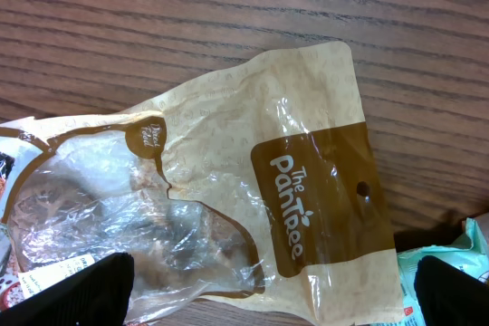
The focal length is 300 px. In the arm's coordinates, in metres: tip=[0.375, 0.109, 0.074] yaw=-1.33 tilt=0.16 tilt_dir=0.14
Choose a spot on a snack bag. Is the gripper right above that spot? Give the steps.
Snack bag: pixel (466, 254)
Where the gripper would land: (275, 202)
Error right in the picture ≈ 0.098 m
Error up in the picture ≈ -0.026 m
Picture right, in the arm's axes = (cos(yaw), sin(yaw)) = (cos(-1.33), sin(-1.33)) = (0.238, -0.971)
Picture up, in the arm's axes = (-sin(yaw), cos(yaw)) = (0.971, 0.238)
Move = error right × picture right + error up × picture up = 0.098 × (0.238, -0.971) + (-0.026) × (0.971, 0.238) = (-0.002, -0.101) m
Target = tip + move = (0.375, 0.109) + (-0.002, -0.101) = (0.373, 0.008) m
Distance to move = √((-0.002)² + (-0.101)²) = 0.101 m
Lined up (within 0.02 m)? 0.101 ≥ 0.02, so no
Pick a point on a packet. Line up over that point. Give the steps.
Packet: pixel (217, 181)
Where the gripper would land: (275, 202)
Error right in the picture ≈ -0.028 m
Error up in the picture ≈ 0.010 m
Picture right, in the arm's axes = (cos(yaw), sin(yaw)) = (cos(-1.33), sin(-1.33)) = (0.238, -0.971)
Picture up, in the arm's axes = (-sin(yaw), cos(yaw)) = (0.971, 0.238)
Move = error right × picture right + error up × picture up = -0.028 × (0.238, -0.971) + 0.010 × (0.971, 0.238) = (0.003, 0.030) m
Target = tip + move = (0.375, 0.109) + (0.003, 0.030) = (0.378, 0.139) m
Distance to move = √(0.003² + 0.030²) = 0.030 m
Lined up before the move (within 0.02 m)? 0.030 ≥ 0.02, so no
